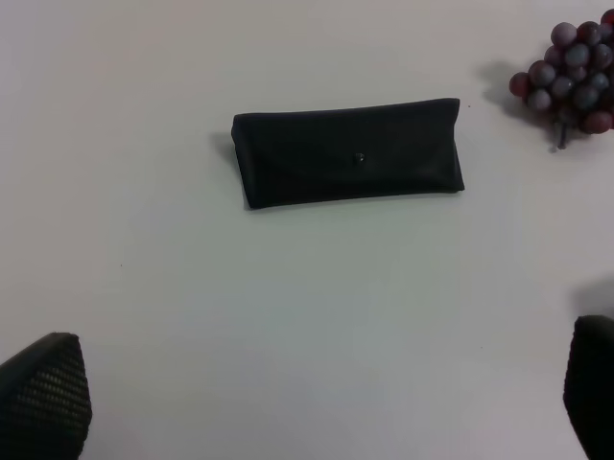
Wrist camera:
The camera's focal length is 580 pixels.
Taking depth into account, what's the distance between the spot at pixel (200,296) and the spot at pixel (458,39)?
It's about 0.330 m.

How far from the camera would you say the spot at pixel (22,301) is?
Roughly 0.372 m.

Is the spot at pixel (387,327) nearer to the point the photo was taken from than the spot at pixel (458,39)?
Yes.

Depth reading at the spot at pixel (11,193)?
Roughly 0.414 m.

Tell me the distance between the spot at pixel (22,301) and the spot at pixel (83,234).
Best guess: 0.057 m.

For this image, determine the depth of the spot at pixel (200,296).
0.379 m from the camera.

